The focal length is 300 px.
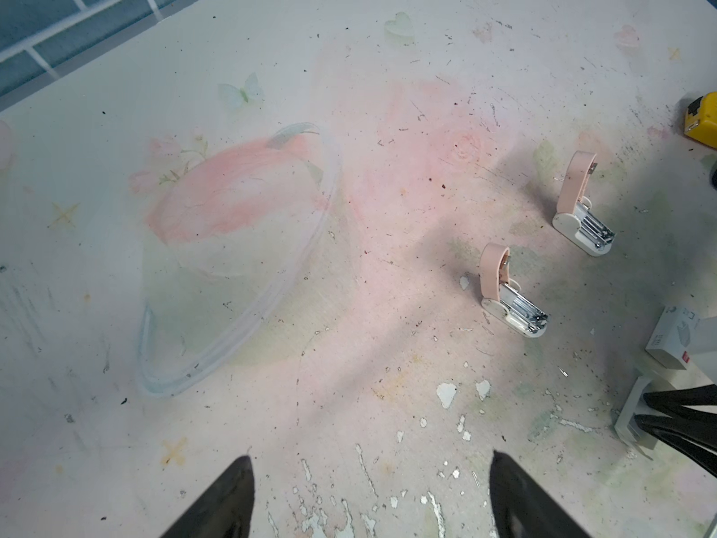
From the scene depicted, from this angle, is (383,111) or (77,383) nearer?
(77,383)

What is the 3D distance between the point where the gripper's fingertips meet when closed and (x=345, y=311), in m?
0.190

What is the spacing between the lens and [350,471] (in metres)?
0.243

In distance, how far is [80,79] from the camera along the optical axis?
324mm

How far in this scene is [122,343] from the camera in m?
0.259

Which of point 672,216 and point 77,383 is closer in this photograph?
point 77,383

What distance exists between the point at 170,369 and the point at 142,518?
106 mm

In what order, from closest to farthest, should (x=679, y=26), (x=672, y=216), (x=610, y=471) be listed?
1. (x=610, y=471)
2. (x=672, y=216)
3. (x=679, y=26)

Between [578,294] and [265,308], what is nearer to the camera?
[265,308]

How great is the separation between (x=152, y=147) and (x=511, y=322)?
379mm

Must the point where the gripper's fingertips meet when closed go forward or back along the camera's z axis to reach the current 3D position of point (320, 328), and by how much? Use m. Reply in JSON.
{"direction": "forward", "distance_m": 0.183}

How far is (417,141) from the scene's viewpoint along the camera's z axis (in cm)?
33.2

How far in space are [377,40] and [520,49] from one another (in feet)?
0.567

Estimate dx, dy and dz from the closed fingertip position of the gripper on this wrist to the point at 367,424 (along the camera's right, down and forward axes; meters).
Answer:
(0.005, 0.069, 0.164)

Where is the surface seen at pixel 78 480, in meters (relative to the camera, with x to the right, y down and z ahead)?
(-0.217, 0.153, 0.231)

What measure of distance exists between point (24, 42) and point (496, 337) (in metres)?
0.526

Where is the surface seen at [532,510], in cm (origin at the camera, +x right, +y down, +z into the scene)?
(4.0, 5.2, 6.3)

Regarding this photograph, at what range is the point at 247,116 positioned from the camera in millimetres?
326

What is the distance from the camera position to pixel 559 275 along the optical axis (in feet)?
0.992

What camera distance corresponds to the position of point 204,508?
0.069m

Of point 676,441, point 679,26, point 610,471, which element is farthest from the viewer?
point 679,26

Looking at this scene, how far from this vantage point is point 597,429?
10.41 inches

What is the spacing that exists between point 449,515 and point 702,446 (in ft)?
0.635

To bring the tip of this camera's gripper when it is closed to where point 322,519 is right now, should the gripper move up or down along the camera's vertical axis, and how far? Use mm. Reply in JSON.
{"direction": "down", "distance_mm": 133}

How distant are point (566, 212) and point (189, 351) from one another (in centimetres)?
37.3

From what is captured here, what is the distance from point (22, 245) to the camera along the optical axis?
27.7 cm

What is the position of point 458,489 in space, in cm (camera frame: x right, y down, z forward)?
(8.7, 17.9, 24.4)
